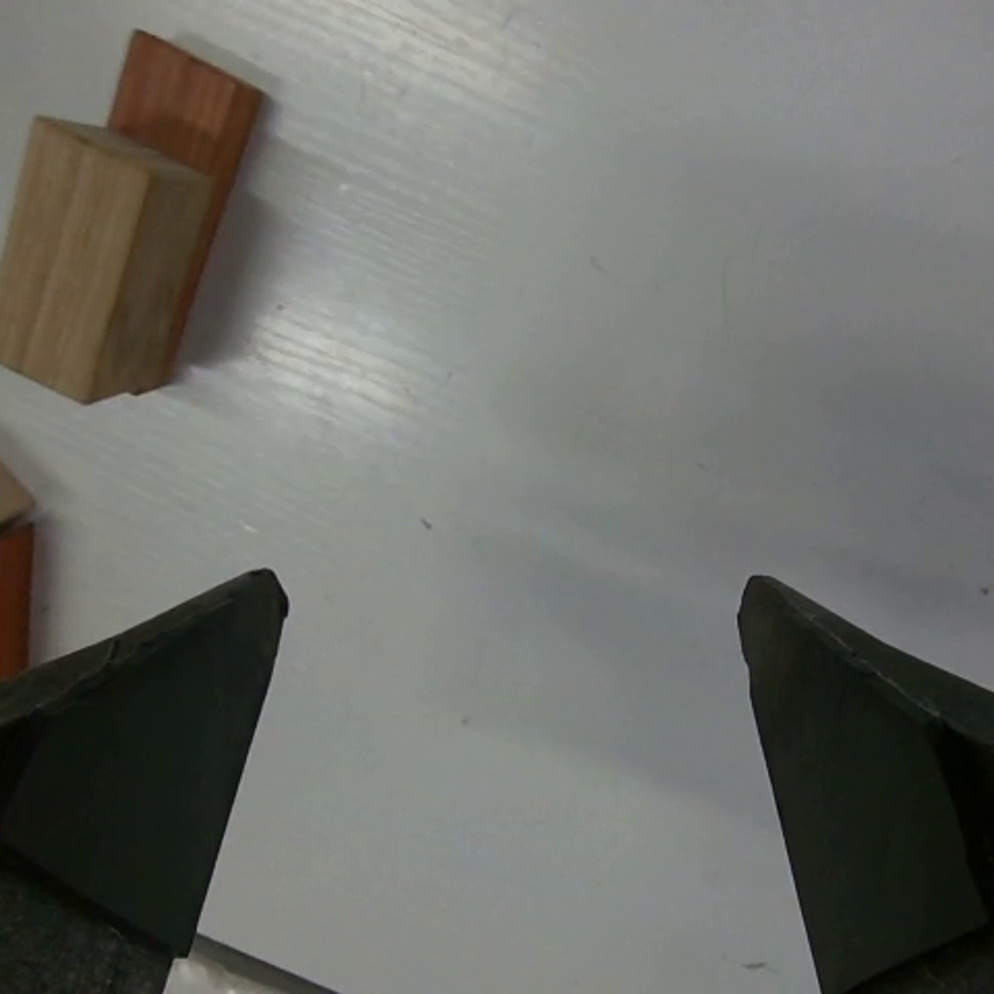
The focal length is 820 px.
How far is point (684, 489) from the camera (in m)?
0.23
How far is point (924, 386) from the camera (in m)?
0.22
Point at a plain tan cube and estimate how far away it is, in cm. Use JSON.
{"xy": [108, 212], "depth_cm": 18.2}
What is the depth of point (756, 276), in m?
0.21
